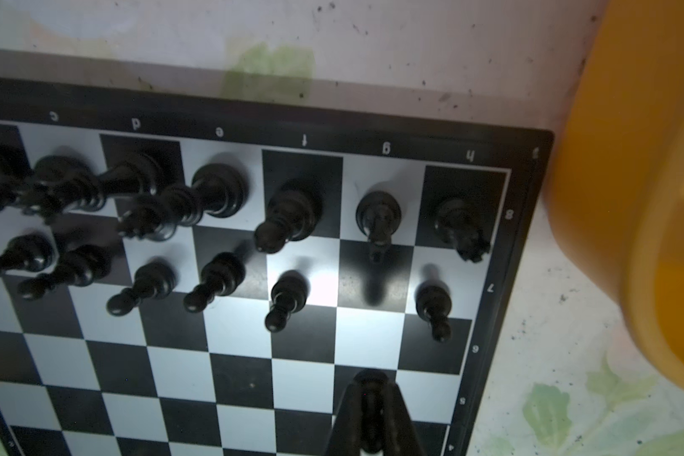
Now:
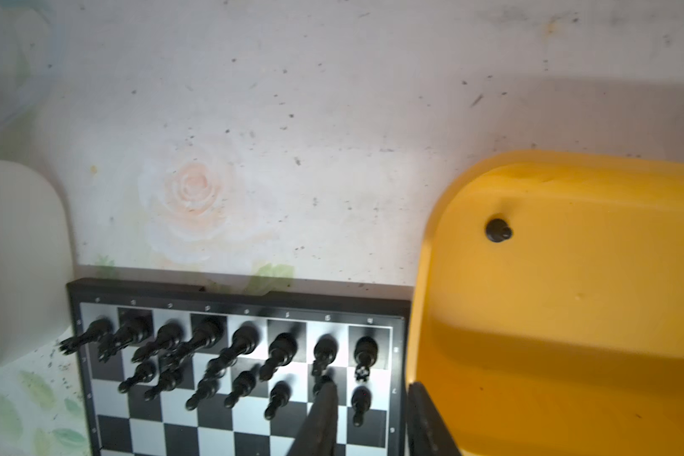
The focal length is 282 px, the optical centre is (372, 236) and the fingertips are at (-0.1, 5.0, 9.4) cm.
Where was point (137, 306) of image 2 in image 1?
out of view
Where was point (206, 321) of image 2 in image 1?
[136, 153]
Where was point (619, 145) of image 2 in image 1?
out of view
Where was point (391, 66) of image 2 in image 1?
out of view
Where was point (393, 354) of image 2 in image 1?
[503, 223]
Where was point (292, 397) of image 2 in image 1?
[311, 298]
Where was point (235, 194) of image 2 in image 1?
out of view
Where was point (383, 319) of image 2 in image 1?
[496, 154]
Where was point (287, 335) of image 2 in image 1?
[304, 185]
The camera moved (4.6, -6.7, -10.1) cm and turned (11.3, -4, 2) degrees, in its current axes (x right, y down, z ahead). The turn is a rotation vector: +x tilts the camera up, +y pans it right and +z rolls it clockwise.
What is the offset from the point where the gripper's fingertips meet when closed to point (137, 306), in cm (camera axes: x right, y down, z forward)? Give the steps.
Match in image 1: out of view, so can't triangulate
Depth ≈ 22.6 cm
Right of the camera ≈ -18.8 cm
Down from the camera ≈ 5.1 cm
Offset = (right, down, depth) − fingertips = (-18.8, 5.1, 22.6) − (-0.1, 5.0, 9.4) = (-18.7, 0.1, 13.2) cm
Would closing now pinch that exact spot? no
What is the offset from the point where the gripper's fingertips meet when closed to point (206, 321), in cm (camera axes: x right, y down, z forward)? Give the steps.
Match in image 1: (136, 153)
Lens distortion: small, but non-square pixels can throw off triangulation
Depth ≈ 22.0 cm
Right of the camera ≈ -12.9 cm
Down from the camera ≈ 6.1 cm
Offset = (right, down, depth) − fingertips = (-12.9, 6.1, 22.0) − (-0.1, 5.0, 9.4) = (-12.8, 1.1, 12.6) cm
Would closing now pinch that exact spot? no
